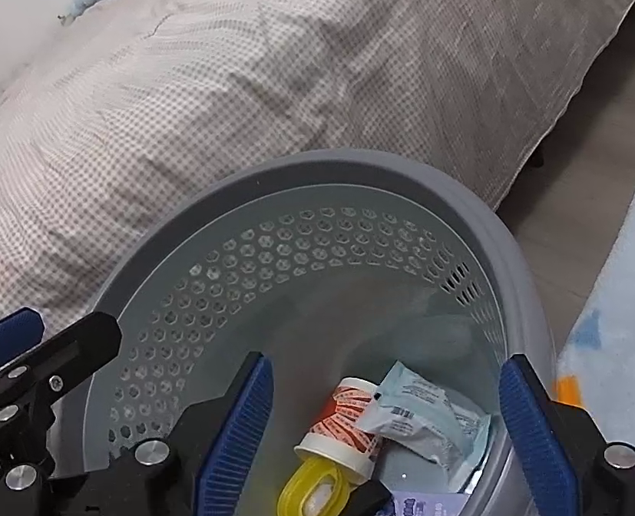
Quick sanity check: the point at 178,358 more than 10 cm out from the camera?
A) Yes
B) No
A) Yes
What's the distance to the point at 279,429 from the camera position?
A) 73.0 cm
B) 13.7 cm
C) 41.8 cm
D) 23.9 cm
C) 41.8 cm
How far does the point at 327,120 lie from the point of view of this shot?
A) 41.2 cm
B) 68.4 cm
A) 41.2 cm
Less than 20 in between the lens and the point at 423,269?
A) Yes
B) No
A) Yes
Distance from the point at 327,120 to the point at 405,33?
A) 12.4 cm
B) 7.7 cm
A) 12.4 cm
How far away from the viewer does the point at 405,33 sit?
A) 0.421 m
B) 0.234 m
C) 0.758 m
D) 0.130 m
A) 0.421 m
